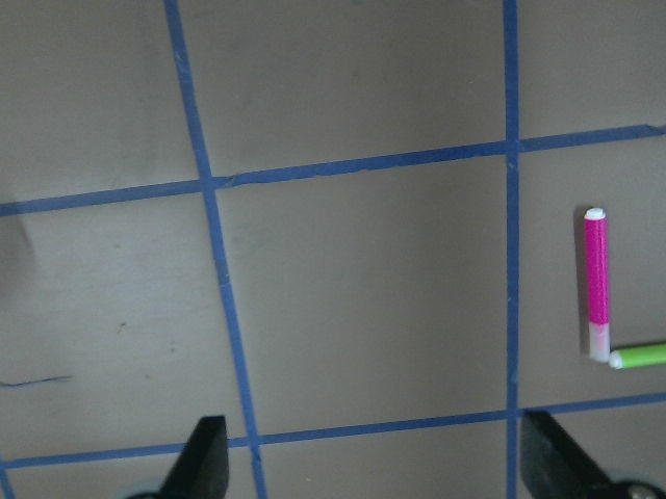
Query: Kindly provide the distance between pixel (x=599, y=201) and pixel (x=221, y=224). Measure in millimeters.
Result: 301 millimeters
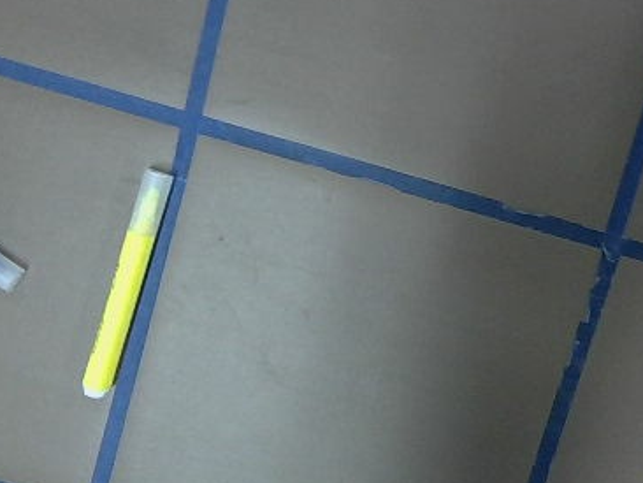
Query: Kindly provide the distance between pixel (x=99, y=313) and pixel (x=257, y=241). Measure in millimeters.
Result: 100 millimeters
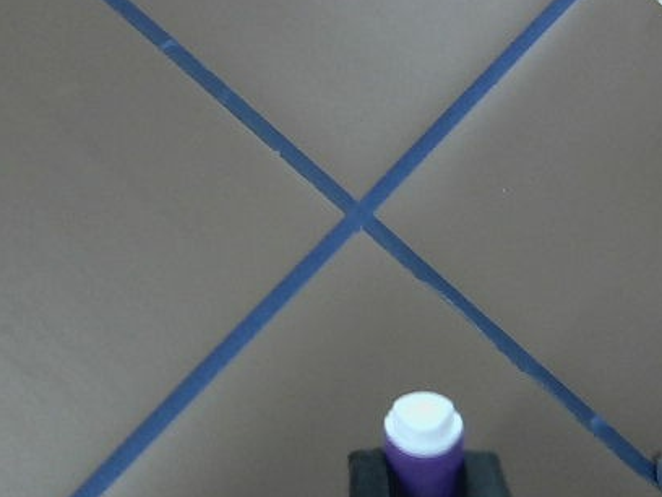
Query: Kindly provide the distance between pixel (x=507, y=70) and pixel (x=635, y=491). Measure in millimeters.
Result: 240 millimeters
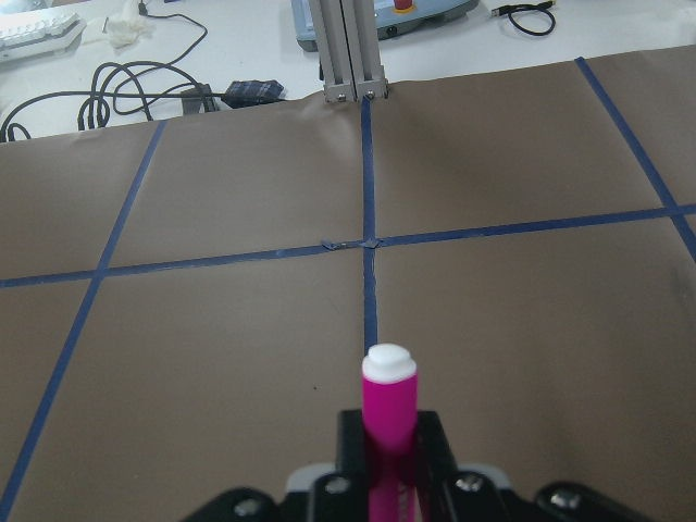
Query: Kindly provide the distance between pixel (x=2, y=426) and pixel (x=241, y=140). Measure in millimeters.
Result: 343 millimeters
